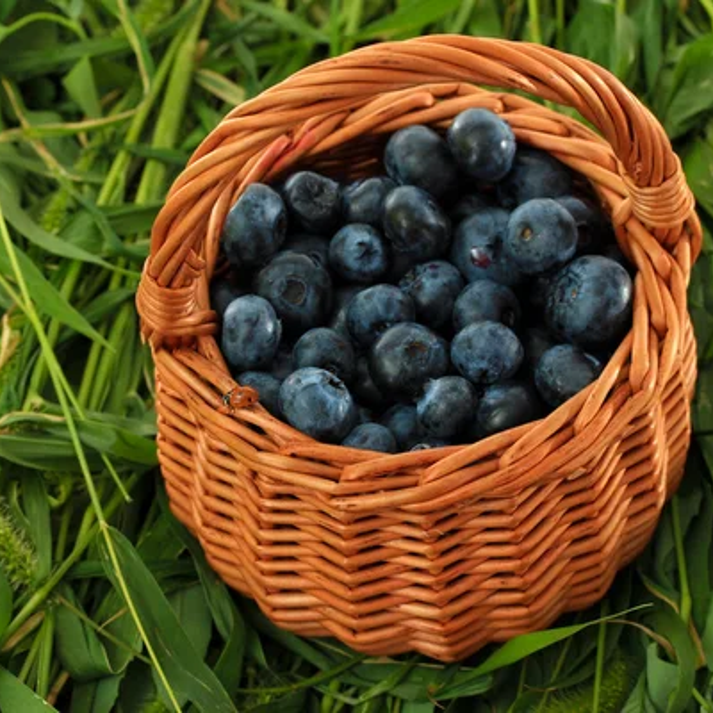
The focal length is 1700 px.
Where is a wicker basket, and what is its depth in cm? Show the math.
Pixel: (437, 501)
Opposite edges: (384, 651), (480, 41)
Span in pixels = √((480 - 384)² + (651 - 41)²) = 618 px
True span ≈ 12.4 cm
Distance from the camera = focal length · true span / span in pixels = 1700 · 12.4 / 618 = 34.1 cm
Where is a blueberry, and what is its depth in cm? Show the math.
Pixel: (590, 302)
Opposite edges: (578, 344), (603, 257)
Span in pixels = √((603 - 578)² + (344 - 257)²) = 91 px
True span ≈ 1.8 cm
Distance from the camera = focal length · true span / span in pixels = 1700 · 1.8 / 91 = 33.6 cm
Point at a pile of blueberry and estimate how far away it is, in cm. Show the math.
Pixel: (421, 291)
Opposite edges: (221, 323), (621, 259)
Span in pixels = √((621 - 221)² + (323 - 259)²) = 405 px
True span ≈ 8.7 cm
Distance from the camera = focal length · true span / span in pixels = 1700 · 8.7 / 405 = 36.5 cm
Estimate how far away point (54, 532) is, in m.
0.396
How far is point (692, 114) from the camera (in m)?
0.427
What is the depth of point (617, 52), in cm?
43.4
